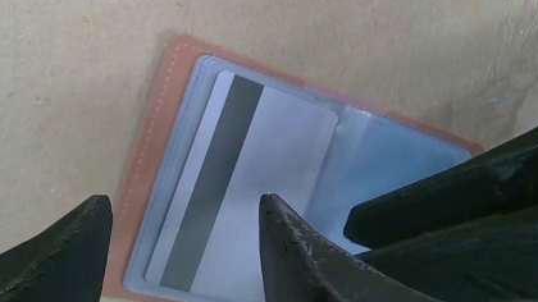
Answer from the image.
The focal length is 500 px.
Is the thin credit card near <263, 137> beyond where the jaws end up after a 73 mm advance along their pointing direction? No.
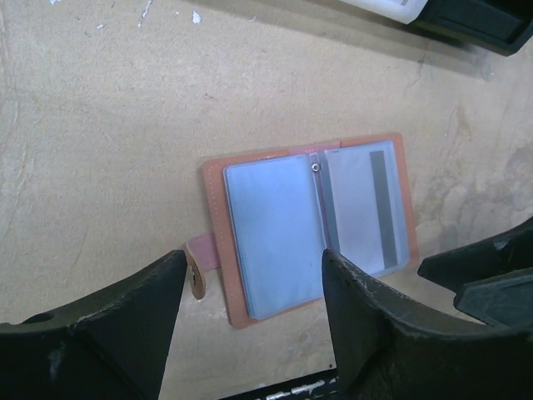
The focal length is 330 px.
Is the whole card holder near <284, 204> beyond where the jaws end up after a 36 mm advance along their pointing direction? Yes.
